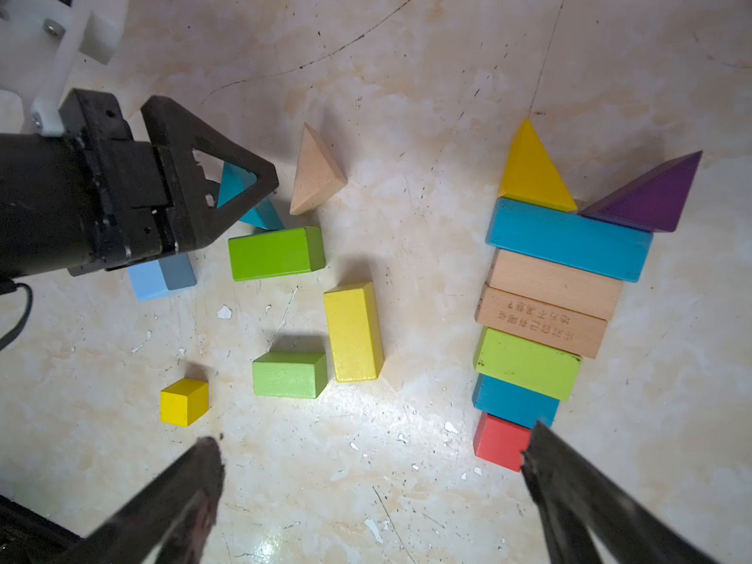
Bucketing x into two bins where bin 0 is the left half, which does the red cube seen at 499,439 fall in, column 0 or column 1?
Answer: column 1
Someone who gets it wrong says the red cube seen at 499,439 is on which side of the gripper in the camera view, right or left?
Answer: left
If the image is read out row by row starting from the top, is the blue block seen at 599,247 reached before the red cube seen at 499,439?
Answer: yes
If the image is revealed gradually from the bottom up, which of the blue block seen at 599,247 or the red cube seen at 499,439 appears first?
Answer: the red cube
